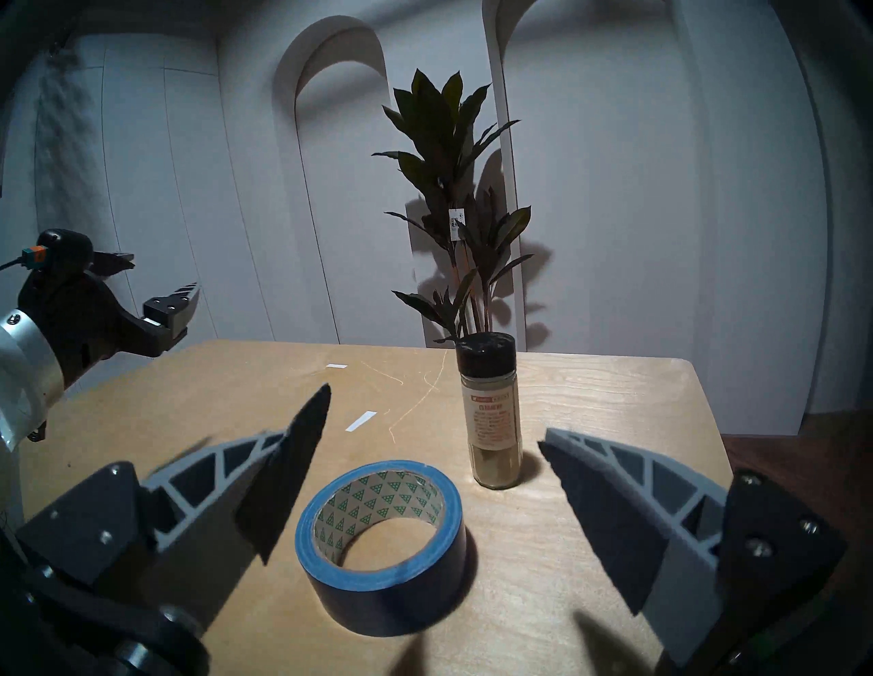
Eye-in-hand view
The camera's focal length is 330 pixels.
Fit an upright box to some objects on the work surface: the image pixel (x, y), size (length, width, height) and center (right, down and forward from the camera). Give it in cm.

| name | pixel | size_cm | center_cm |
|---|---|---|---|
| blue tape roll | [408, 596] | [9.5, 9.1, 4.7] | [-2.8, 12.7, 19.1] |

